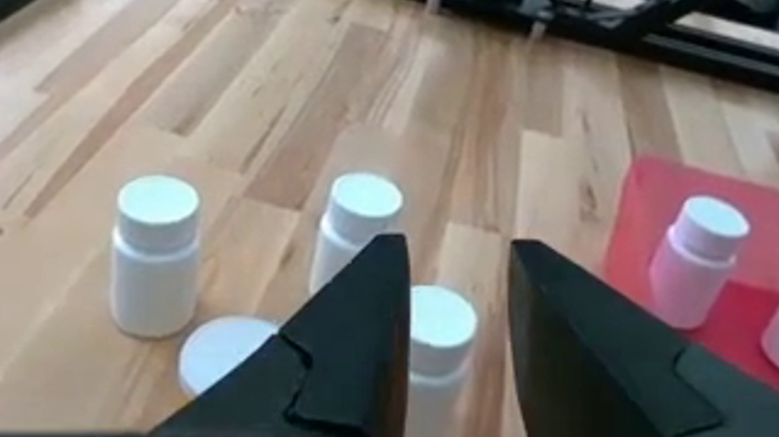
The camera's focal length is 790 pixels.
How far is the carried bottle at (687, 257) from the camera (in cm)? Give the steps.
Actual size ≈ 3.9 cm
Edge pixels: (662, 244), (727, 279)
Size in the image = √((727 - 662)² + (279 - 244)²) = 74 px
Distance from the camera = focal length · actual size / size in the image = 790 · 3.9 / 74 = 41.6 cm
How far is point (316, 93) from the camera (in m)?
0.606
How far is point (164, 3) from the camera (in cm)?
68.4
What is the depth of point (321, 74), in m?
0.635
